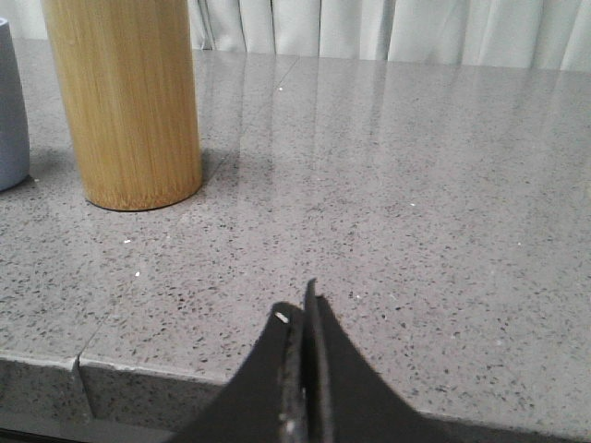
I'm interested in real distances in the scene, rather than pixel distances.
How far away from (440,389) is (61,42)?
25.6cm

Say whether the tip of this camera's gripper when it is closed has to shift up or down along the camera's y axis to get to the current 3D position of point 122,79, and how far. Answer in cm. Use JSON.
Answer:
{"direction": "up", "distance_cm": 10.5}

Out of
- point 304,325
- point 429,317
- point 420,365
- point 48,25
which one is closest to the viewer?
point 304,325

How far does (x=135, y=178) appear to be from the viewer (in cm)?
28.4

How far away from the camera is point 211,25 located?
0.734 meters

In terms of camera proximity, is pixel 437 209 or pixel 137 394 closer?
pixel 137 394

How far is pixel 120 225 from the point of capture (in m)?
0.280

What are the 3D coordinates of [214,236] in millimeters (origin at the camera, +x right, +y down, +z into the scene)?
(-47, 15, 272)

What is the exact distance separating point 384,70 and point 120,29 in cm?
48.5

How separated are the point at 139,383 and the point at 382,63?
628 mm

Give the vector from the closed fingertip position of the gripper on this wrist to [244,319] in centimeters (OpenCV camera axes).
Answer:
(-2.5, 1.9, 9.5)

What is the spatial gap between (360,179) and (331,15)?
0.449m

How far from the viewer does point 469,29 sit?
2.263 ft

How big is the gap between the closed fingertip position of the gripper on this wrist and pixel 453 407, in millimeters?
93

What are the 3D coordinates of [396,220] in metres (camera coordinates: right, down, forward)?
(0.067, 0.006, 0.294)

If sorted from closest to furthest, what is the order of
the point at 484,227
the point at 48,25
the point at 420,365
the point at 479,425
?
the point at 479,425 → the point at 420,365 → the point at 48,25 → the point at 484,227

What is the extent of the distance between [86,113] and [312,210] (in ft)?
0.489

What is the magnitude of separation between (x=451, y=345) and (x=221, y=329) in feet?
0.336

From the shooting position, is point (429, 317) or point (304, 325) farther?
point (429, 317)

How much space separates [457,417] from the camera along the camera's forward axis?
0.560ft

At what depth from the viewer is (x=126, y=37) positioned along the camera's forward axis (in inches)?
9.66

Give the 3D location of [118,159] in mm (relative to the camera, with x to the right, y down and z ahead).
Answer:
(-106, -31, 278)

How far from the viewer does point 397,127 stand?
1.472 feet

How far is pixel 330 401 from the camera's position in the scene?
71 mm

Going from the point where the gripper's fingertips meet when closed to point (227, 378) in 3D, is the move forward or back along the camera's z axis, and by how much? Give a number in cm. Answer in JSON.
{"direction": "forward", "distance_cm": 6.6}

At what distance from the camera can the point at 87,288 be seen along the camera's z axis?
0.752ft
